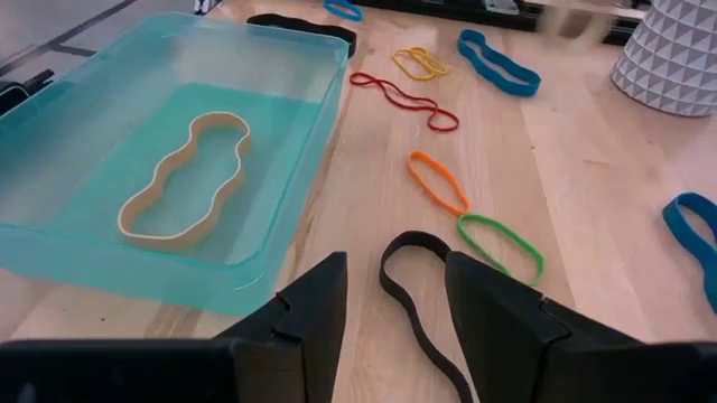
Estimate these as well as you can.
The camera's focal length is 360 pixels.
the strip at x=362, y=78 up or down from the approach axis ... up
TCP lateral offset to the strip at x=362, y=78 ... left 0.9 centimeters
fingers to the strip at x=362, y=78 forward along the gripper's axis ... 34.3 centimeters
